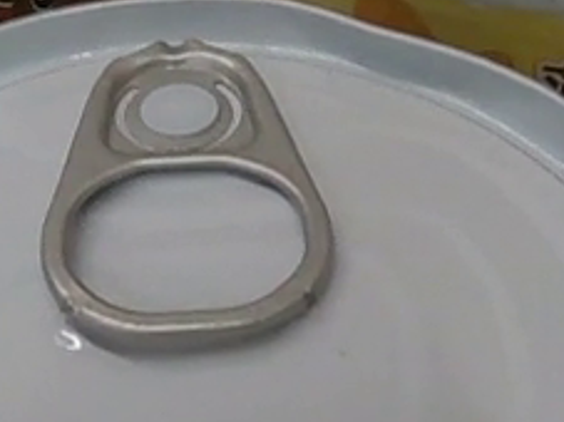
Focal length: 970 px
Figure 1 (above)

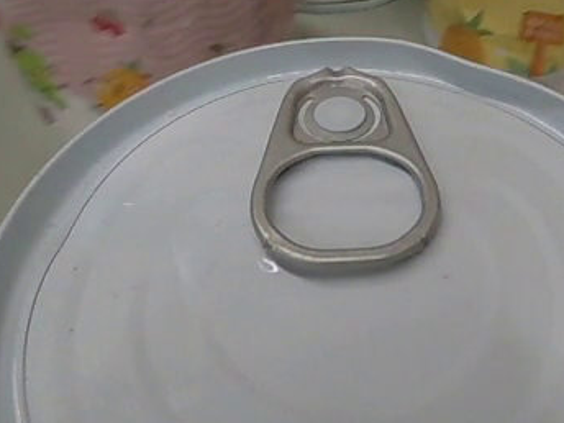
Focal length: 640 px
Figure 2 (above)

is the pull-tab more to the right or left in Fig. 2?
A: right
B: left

A

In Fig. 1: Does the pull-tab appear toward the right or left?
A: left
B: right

A

